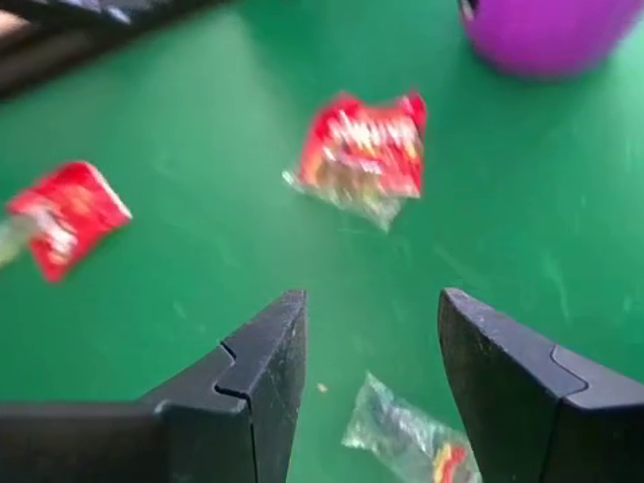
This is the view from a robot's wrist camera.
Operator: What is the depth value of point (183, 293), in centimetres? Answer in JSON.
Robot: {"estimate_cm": 29.6}
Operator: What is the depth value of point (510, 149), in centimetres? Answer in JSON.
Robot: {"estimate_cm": 27.8}
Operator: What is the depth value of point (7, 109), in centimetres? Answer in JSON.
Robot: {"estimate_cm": 41.5}
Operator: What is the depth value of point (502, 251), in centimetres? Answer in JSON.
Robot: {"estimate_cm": 25.5}
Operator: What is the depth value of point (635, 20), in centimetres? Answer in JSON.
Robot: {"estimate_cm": 24.4}
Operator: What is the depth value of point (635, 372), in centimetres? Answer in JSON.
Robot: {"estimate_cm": 21.5}
